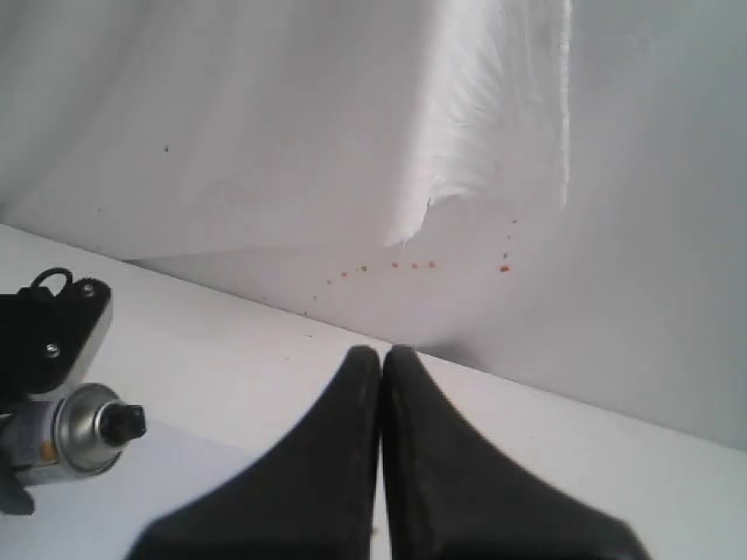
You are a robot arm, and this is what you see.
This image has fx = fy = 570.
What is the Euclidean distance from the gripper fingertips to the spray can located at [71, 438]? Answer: ~10.8 in
